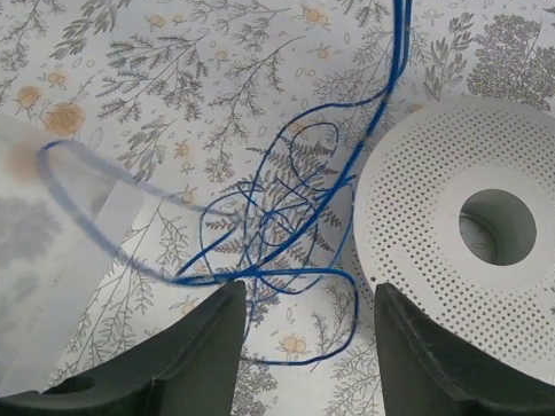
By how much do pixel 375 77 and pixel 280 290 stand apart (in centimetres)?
20.9

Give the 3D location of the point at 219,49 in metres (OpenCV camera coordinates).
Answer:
(-0.050, -0.139, 0.447)

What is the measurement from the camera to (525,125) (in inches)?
13.74

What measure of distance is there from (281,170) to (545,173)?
200mm

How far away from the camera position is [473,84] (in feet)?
1.439

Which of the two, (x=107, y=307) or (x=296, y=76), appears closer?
(x=107, y=307)

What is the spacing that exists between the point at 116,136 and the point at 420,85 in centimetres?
26.5

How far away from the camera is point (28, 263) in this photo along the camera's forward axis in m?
0.382

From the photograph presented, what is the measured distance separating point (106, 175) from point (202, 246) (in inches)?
3.86

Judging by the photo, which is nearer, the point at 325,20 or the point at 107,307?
the point at 107,307

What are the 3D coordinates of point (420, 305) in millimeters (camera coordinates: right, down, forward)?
(91, 62, 306)

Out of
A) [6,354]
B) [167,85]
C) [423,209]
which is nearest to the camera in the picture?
[423,209]

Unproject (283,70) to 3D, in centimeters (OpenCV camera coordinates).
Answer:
(0.7, -12.1, 44.0)

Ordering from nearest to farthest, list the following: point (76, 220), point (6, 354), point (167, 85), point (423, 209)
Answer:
1. point (423, 209)
2. point (6, 354)
3. point (76, 220)
4. point (167, 85)

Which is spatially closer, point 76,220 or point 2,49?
point 76,220

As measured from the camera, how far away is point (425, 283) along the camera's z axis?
12.23 inches

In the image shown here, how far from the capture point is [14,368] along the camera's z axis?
0.356 metres

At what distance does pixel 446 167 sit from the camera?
0.338 metres

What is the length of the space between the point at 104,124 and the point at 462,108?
285mm

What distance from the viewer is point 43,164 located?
40.9cm

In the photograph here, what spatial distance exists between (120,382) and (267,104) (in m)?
0.371

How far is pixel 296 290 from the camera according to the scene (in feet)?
1.233

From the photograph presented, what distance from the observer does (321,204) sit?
399 millimetres
